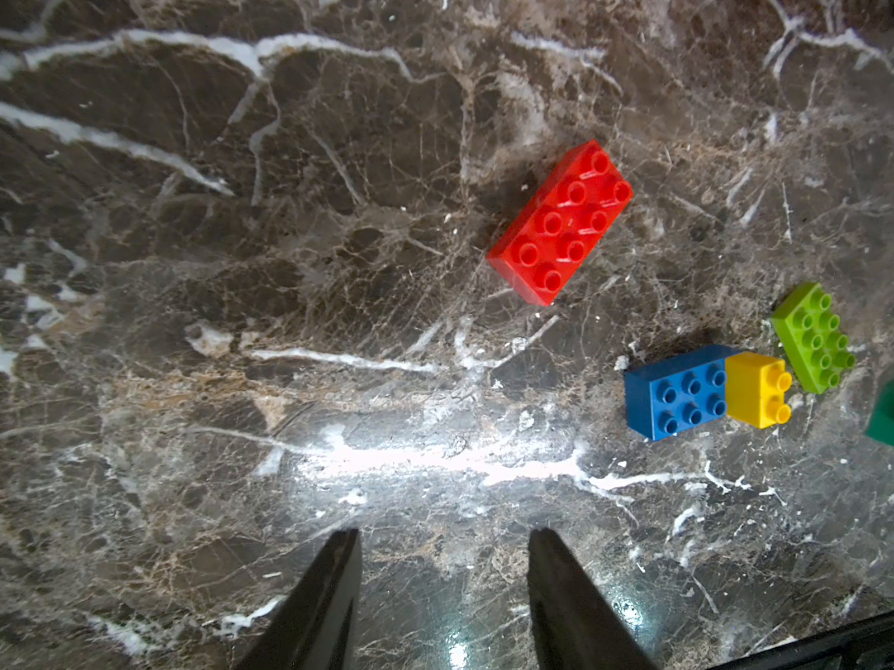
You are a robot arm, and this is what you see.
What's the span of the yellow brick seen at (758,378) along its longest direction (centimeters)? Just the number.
3
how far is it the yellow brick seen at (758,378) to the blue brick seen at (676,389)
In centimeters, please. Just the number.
4
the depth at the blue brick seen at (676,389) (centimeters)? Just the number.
19
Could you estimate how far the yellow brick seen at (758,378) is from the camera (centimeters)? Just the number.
19
